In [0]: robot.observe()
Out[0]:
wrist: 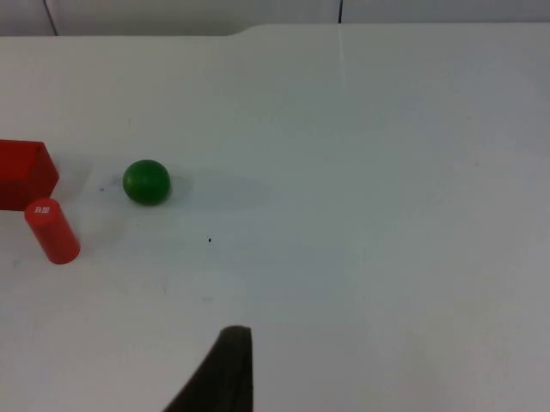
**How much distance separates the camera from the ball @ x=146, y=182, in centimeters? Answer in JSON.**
{"result_cm": 49.9}

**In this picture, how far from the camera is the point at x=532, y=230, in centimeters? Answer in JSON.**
{"result_cm": 49.9}

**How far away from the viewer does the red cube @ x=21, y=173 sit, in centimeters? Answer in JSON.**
{"result_cm": 48.1}

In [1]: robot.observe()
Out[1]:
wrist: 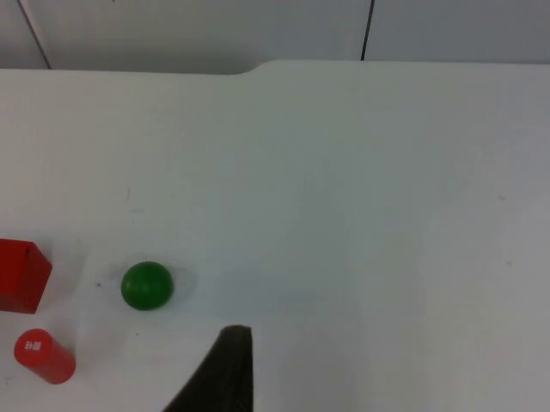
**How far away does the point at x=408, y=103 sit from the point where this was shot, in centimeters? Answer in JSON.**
{"result_cm": 63.1}

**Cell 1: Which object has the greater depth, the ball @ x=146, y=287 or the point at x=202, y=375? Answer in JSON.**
{"result": "ball @ x=146, y=287"}

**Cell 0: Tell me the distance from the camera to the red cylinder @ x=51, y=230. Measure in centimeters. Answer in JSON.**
{"result_cm": 44.2}

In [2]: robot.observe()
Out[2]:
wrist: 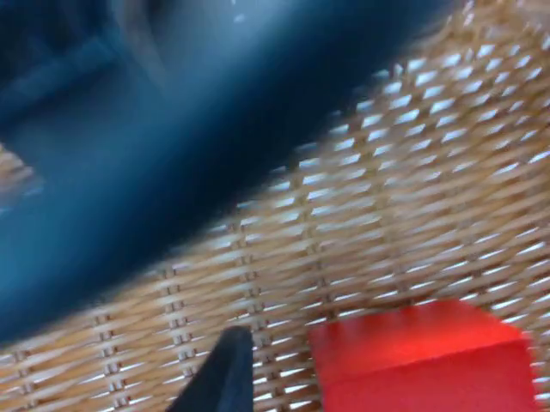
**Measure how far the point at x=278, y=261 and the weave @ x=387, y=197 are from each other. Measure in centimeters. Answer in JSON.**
{"result_cm": 5.1}

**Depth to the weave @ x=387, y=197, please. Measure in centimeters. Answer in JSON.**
{"result_cm": 21.0}

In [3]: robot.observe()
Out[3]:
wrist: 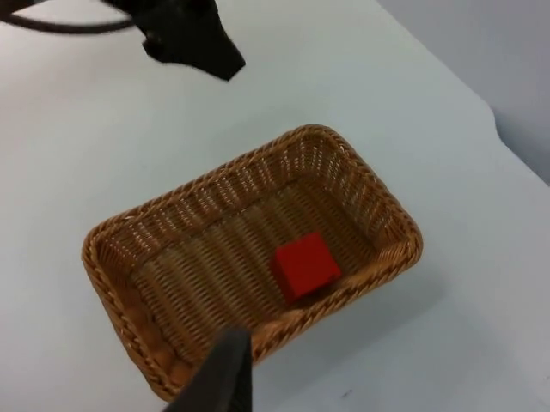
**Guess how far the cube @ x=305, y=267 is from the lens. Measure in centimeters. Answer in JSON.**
{"result_cm": 49.9}

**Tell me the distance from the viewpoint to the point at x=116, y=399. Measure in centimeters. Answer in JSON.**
{"result_cm": 49.4}

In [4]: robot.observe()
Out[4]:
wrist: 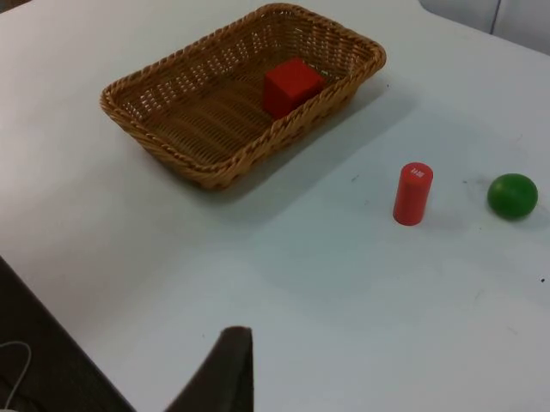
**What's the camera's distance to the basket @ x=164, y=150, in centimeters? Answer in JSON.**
{"result_cm": 51.0}

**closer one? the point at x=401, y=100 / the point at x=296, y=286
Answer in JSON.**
{"result": "point at x=296, y=286"}

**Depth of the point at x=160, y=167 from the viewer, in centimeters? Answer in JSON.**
{"result_cm": 58.9}

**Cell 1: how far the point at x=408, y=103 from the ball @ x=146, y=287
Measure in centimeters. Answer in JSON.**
{"result_cm": 37.9}

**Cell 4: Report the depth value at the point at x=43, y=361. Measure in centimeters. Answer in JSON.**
{"result_cm": 126.9}

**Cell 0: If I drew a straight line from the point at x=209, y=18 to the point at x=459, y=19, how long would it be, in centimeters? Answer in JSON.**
{"result_cm": 35.4}

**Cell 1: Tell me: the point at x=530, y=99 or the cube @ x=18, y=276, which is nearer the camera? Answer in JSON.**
{"result": "cube @ x=18, y=276"}

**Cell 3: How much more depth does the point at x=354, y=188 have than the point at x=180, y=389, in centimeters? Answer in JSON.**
{"result_cm": 13.0}

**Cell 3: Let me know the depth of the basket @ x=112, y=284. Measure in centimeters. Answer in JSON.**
{"result_cm": 48.2}

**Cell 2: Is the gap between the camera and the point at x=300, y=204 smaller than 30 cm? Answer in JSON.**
{"result": true}

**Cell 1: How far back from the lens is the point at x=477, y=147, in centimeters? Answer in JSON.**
{"result_cm": 59.4}

